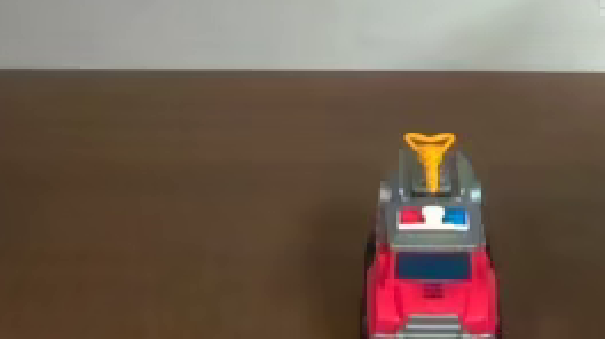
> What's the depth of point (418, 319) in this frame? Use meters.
About 0.317 meters
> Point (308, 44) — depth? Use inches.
About 25.0 inches
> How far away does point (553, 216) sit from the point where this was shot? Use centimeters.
About 43.0 centimeters
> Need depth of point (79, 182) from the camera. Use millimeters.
About 508 millimeters
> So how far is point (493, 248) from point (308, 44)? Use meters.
About 0.288 meters
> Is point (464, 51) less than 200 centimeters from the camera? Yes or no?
Yes
